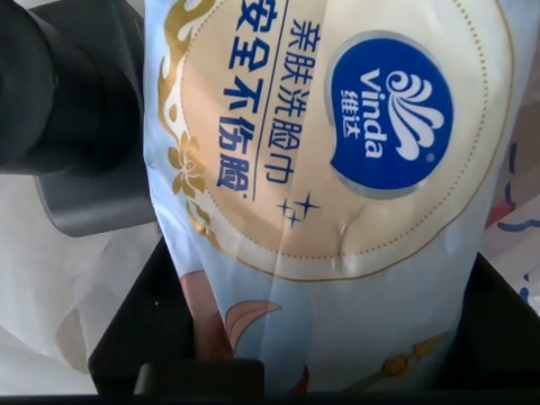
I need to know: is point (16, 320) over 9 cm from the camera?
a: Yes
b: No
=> a
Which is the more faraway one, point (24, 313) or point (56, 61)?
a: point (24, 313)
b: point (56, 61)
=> a
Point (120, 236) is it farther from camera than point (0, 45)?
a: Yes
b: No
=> a
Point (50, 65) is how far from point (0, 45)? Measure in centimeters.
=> 1.0 cm
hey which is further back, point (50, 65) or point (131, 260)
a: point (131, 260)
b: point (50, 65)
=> a
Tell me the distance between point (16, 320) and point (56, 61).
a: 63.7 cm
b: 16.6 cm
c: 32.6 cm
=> b
